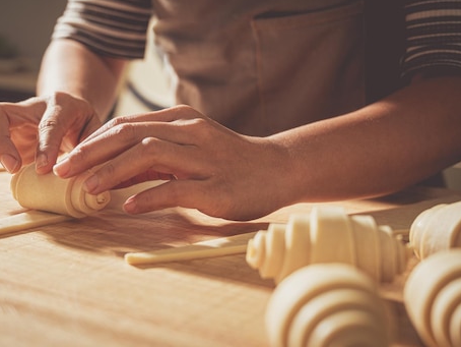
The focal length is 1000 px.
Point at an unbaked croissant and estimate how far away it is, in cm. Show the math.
Pixel: (327, 245)
Edges: (248, 245), (404, 245)
Apparent size = 404 − 248 = 156 px
Actual size ≈ 10.5 cm
Distance from the camera = focal length × actual size ÷ apparent size = 1000 × 10.5 ÷ 156 = 67.3 cm
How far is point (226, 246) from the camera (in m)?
0.79
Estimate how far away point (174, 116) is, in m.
0.91
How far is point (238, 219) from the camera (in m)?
0.87
